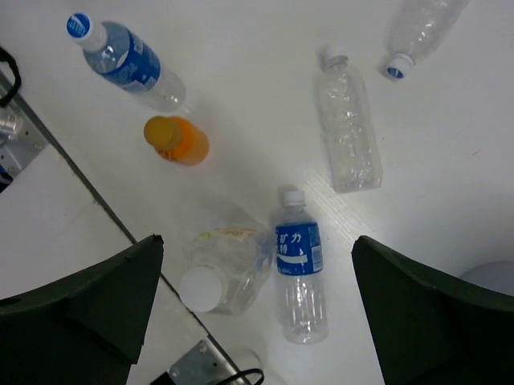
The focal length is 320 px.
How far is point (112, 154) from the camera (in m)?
0.514
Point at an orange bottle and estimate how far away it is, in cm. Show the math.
Position in the image: (175, 138)
Edges: (170, 160), (182, 118)
Size in pixels = sqrt((182 - 170)^2 + (160 - 118)^2) = 44 px
Actual size ≈ 5.9 cm
Depth = focal length * actual size / size in pixels = 320 * 5.9 / 44 = 42.9 cm
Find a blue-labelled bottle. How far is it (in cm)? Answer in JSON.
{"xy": [116, 54], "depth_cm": 33.9}
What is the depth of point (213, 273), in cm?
26.8
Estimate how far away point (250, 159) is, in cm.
48.9
